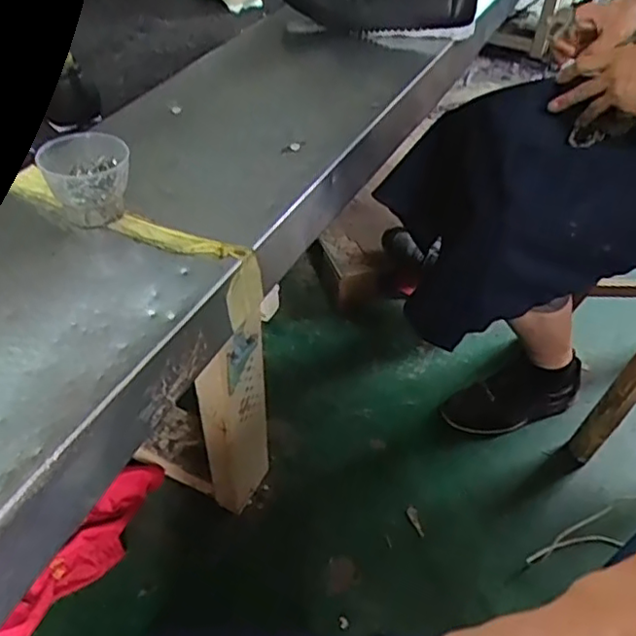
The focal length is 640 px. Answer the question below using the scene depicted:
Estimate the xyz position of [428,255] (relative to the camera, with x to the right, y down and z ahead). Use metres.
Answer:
(0.224, -0.127, 1.295)

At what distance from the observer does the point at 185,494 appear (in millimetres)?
1071

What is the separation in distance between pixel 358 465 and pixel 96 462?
0.799 meters

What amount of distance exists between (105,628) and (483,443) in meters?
0.699

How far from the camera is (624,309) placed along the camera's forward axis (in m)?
1.282

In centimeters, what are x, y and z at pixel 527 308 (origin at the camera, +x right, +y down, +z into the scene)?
(30.6, -1.3, 93.2)

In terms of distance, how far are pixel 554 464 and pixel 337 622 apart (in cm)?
48.8

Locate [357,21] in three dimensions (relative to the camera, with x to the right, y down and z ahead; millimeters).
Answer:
(47, -350, 754)

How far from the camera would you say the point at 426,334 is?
1021 millimetres

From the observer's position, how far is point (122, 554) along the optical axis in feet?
3.302

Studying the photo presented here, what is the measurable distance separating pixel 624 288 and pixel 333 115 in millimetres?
843

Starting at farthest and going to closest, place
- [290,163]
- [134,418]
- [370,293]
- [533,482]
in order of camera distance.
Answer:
[370,293]
[533,482]
[290,163]
[134,418]

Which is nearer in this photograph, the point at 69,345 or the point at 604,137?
the point at 69,345

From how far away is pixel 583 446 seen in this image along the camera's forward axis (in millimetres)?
1138

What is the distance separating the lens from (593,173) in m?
0.809

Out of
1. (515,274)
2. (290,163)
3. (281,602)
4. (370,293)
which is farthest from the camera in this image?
(370,293)

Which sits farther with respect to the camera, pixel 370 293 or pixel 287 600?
pixel 370 293

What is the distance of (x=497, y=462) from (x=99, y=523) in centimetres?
68.8

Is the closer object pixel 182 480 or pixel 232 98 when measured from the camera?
pixel 232 98

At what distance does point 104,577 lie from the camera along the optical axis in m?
0.990

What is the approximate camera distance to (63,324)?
41.4cm

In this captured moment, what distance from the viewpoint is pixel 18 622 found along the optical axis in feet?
3.009

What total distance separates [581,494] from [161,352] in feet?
3.124
